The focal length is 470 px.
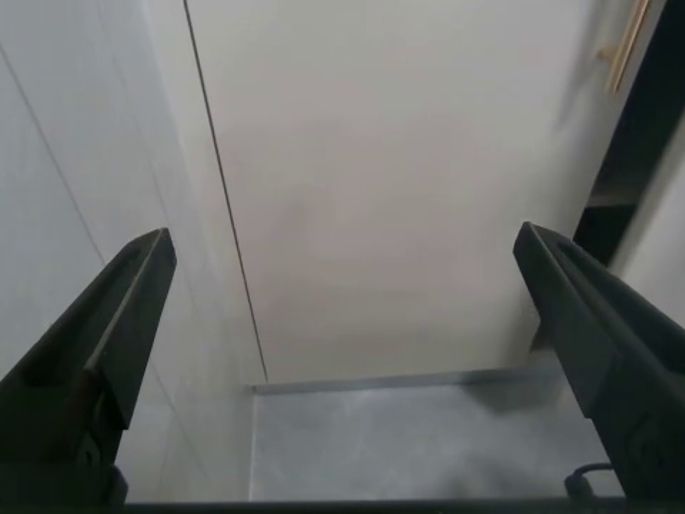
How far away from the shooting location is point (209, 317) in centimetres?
49.6

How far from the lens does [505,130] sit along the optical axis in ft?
1.51

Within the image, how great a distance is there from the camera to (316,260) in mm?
547

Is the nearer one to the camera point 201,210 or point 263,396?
point 201,210

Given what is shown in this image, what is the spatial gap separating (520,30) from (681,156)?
252 millimetres

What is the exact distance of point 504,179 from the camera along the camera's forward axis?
0.50 m

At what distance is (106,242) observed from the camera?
0.810 feet

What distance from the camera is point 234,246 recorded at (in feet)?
1.70

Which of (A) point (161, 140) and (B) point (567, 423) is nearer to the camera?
(A) point (161, 140)

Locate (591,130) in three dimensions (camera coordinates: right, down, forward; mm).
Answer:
(244, -124, 472)

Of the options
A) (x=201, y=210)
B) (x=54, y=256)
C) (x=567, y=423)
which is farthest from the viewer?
(x=567, y=423)

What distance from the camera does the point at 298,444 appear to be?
0.73m

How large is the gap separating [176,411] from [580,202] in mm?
467

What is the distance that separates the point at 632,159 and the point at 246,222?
409 millimetres

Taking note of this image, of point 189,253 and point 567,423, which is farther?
point 567,423

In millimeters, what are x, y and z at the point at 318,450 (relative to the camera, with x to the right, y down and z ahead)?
(-36, 300, 723)

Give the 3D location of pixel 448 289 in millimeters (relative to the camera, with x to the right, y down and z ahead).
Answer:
(135, 40, 602)

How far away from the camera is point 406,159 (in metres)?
0.47

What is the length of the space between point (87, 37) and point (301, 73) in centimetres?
19.0

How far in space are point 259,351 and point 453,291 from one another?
27.5 centimetres

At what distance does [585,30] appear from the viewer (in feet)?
1.32

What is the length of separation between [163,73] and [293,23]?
116mm

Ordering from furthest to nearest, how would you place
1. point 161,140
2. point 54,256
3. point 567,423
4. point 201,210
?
point 567,423
point 201,210
point 161,140
point 54,256
